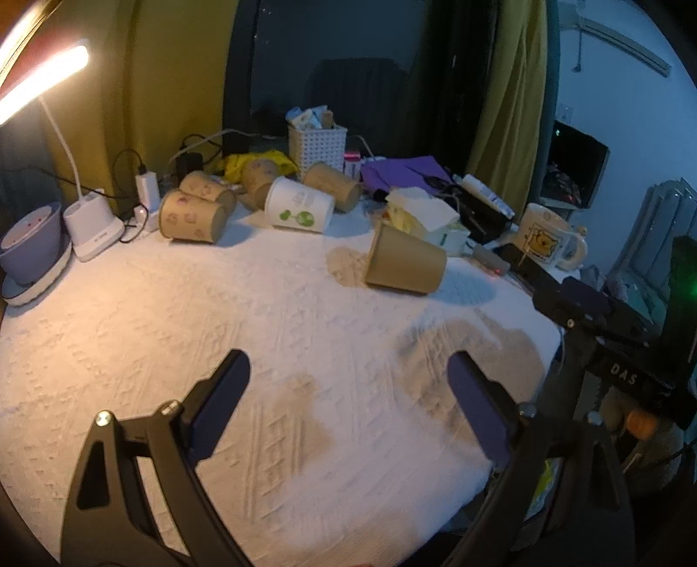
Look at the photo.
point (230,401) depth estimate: 9 cm
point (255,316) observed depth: 25 cm
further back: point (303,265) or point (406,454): point (303,265)
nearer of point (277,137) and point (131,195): point (131,195)
